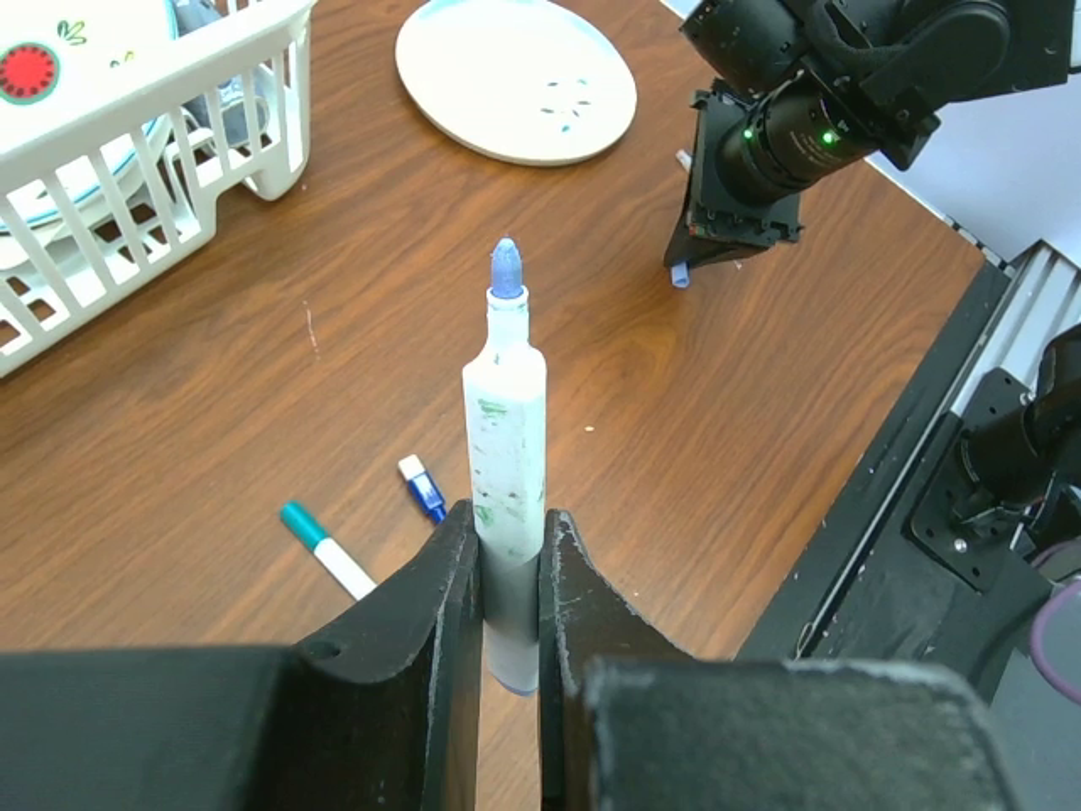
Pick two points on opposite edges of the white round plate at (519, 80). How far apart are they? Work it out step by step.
Actual size ≈ 20.5 cm
Edge pixels: (404, 82), (634, 82)
Apparent size = 634 − 404 = 230 px
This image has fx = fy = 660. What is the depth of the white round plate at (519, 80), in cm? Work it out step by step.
Depth = focal length × actual size / apparent size = 660 × 20.5 / 230 = 58.8 cm
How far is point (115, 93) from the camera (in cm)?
28.1
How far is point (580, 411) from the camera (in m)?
0.449
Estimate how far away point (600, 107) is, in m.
0.572
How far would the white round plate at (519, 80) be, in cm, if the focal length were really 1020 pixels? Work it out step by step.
Depth = focal length × actual size / apparent size = 1020 × 20.5 / 230 = 90.9 cm
